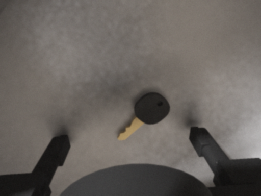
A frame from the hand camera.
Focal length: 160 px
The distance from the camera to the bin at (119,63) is ninety-five millimetres.
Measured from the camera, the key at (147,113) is one hundred ten millimetres away.
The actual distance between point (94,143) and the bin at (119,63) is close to sixty-seven millimetres.
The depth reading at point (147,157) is one hundred thirty-seven millimetres.
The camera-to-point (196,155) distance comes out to one hundred forty-one millimetres.
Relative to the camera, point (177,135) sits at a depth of one hundred twenty-eight millimetres.
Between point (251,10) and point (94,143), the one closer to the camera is point (251,10).
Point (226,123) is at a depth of one hundred twenty-six millimetres.
